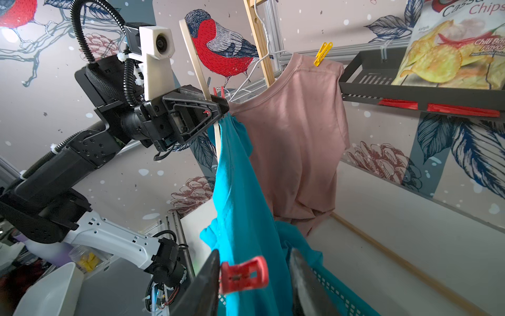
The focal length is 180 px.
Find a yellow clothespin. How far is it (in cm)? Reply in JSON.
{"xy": [327, 46], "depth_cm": 43.0}
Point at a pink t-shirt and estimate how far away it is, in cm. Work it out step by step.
Position in the image: (293, 120)
Endpoints: (280, 75), (335, 207)
Span in the image = √((335 - 280)² + (207 - 75)²) = 143 px
Real span ≈ 42.4 cm
Depth = focal length · real span / span in the image = 180 · 42.4 / 143 = 53.4 cm
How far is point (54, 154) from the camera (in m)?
0.305
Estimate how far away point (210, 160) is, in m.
0.854
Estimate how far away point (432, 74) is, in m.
0.338
